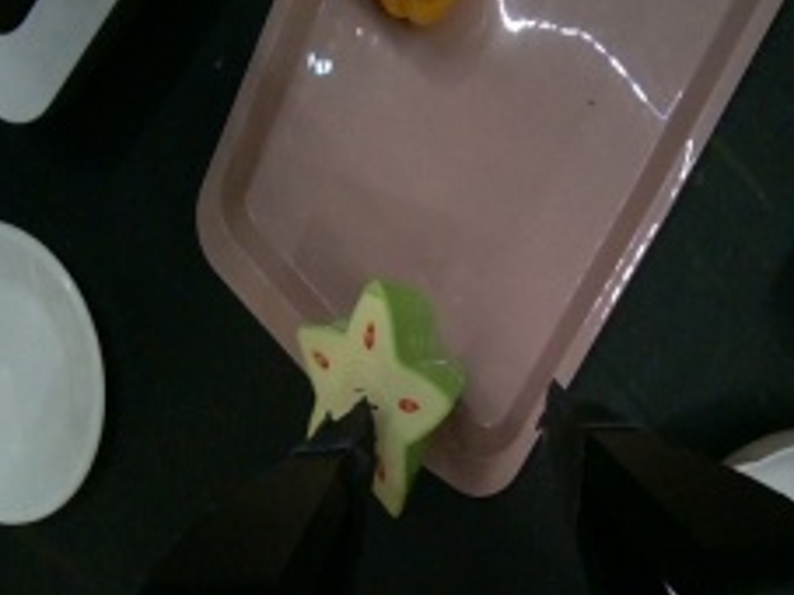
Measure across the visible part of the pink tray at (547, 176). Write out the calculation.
Real size ~ 15.1 cm
Edges: (278, 0), (665, 211)
Size in the image = sqrt((665 - 278)**2 + (211 - 0)**2) = 441 px
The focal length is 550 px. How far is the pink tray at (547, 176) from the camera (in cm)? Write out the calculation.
Distance = focal length * real size / size in the image = 550 * 15.1 / 441 = 18.8 cm
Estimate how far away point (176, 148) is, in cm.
21.7
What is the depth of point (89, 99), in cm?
21.8
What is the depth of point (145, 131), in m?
0.217
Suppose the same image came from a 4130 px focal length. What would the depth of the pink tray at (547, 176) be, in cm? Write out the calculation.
Distance = focal length * real size / size in the image = 4130 * 15.1 / 441 = 141.4 cm
